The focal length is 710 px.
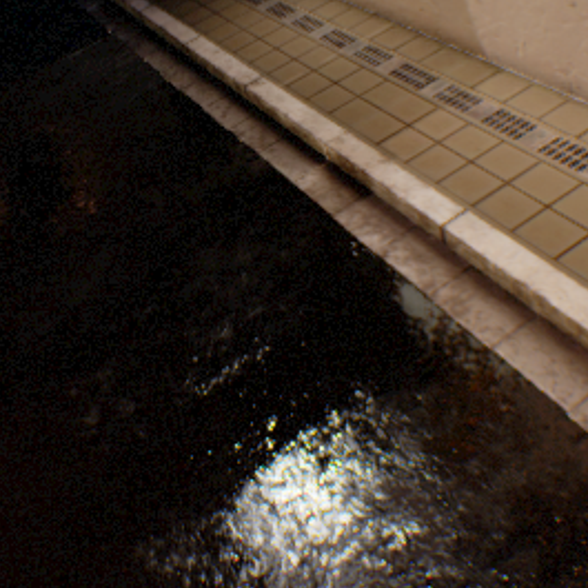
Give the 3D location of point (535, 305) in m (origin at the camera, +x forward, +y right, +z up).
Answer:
(4.68, 1.45, -0.01)

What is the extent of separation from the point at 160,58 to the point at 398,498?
5760 mm

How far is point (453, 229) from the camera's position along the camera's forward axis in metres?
5.05

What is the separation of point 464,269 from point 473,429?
3.82 ft

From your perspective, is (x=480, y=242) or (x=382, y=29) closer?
(x=480, y=242)

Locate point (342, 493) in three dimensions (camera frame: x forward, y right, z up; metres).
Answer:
(4.26, 0.23, -1.03)

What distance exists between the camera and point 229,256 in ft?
18.4

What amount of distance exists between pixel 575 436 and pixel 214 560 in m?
2.05

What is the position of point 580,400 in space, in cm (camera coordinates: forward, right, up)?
(434, 154, -52)

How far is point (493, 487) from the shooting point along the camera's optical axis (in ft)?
13.6

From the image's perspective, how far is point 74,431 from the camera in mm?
4835

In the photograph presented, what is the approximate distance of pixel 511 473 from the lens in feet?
13.7

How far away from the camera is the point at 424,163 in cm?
554

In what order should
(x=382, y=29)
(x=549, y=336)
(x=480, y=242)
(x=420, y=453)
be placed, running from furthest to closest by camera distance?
1. (x=382, y=29)
2. (x=480, y=242)
3. (x=549, y=336)
4. (x=420, y=453)

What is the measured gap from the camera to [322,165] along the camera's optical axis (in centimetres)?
607

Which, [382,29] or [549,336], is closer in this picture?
[549,336]

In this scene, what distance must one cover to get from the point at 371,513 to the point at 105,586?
1.50 m

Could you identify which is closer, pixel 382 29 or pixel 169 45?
pixel 382 29

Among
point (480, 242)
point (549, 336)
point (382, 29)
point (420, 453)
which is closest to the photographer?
point (420, 453)

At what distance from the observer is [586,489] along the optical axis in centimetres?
406

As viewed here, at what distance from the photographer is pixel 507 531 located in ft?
13.1

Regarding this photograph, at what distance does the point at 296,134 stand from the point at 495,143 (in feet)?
5.73

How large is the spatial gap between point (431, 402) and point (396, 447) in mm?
349
